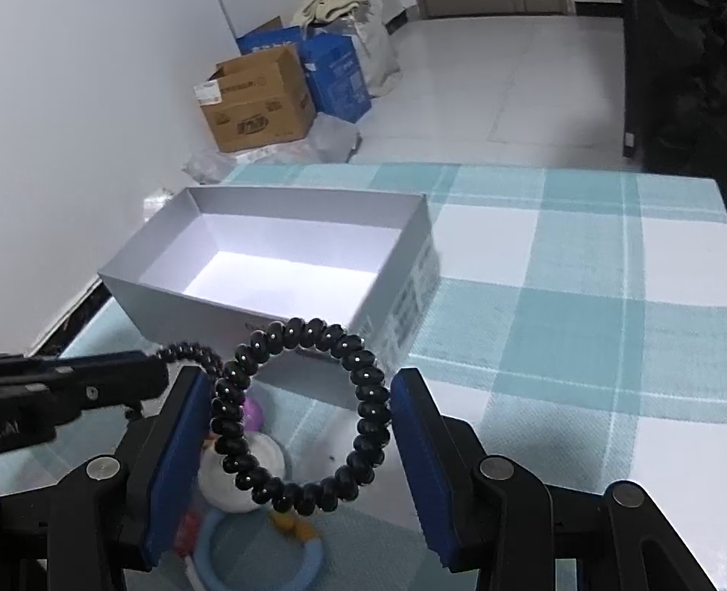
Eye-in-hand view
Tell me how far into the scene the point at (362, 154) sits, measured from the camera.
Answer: The point at (362, 154) sits about 127.0 centimeters away.
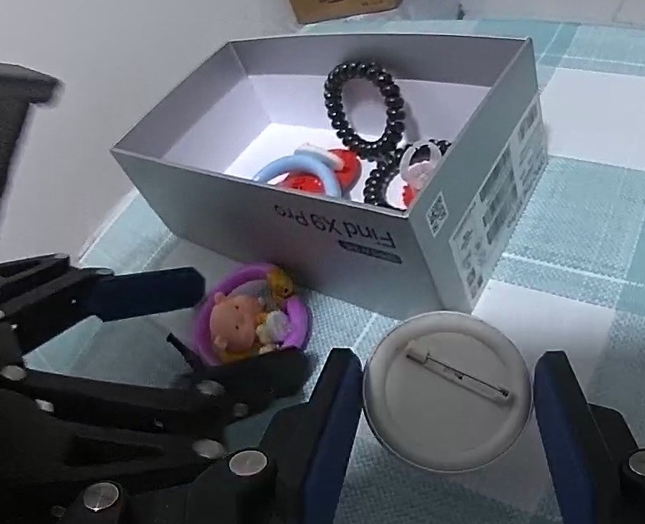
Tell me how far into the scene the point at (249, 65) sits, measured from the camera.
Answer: The point at (249, 65) sits about 28.2 centimeters away.
